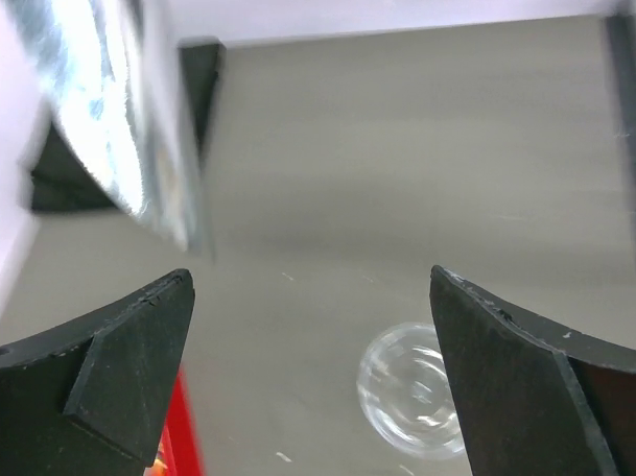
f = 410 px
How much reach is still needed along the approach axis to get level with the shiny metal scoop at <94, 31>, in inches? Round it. 1 inch
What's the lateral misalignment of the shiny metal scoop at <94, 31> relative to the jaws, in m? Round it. left 0.06 metres
